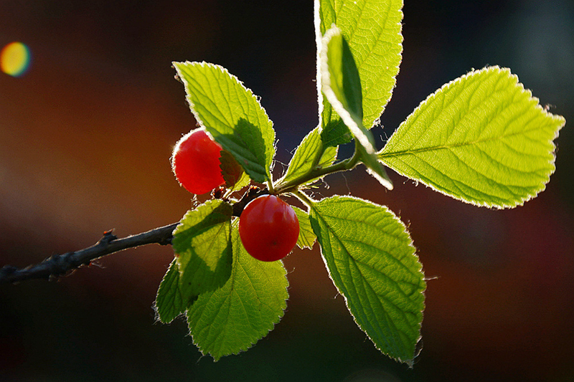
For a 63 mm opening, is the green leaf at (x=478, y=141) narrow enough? Yes
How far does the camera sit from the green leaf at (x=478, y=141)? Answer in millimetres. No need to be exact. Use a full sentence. The depth of the green leaf at (x=478, y=141) is 126 mm.
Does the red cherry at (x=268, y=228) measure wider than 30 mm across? No
